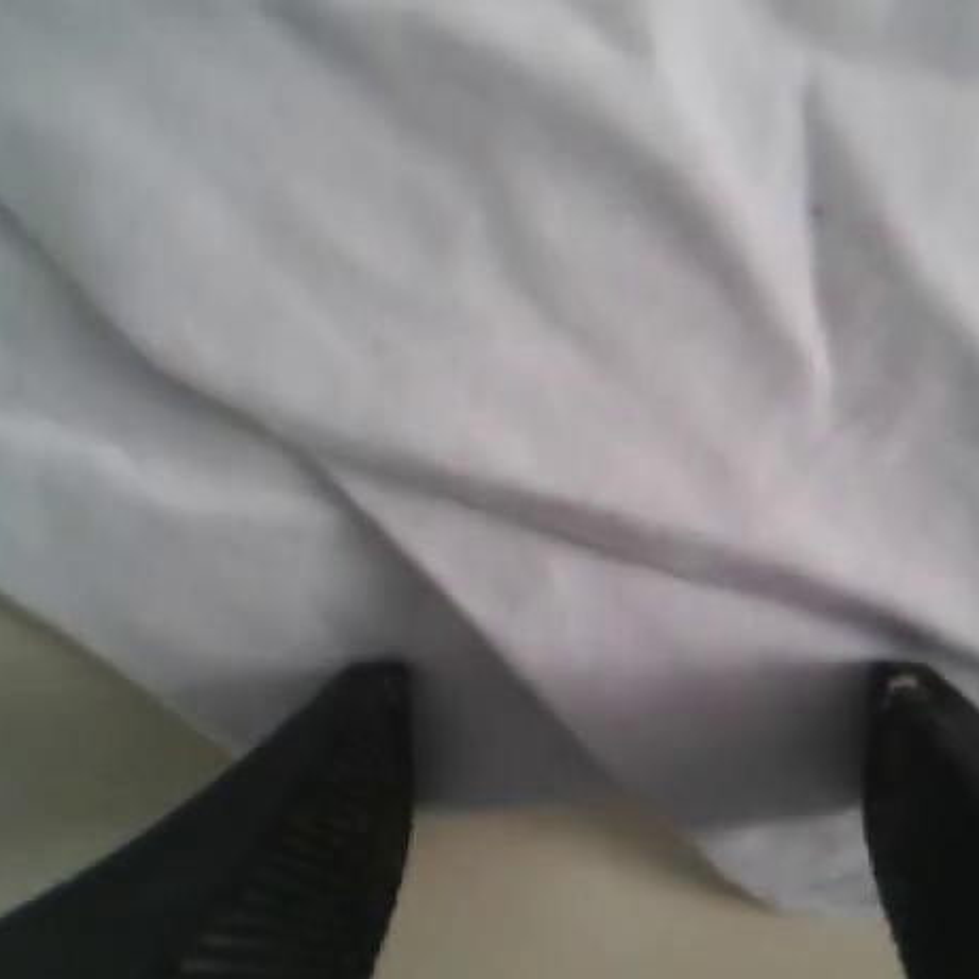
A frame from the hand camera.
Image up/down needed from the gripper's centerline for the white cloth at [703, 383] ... up
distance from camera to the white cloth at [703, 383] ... 11 cm
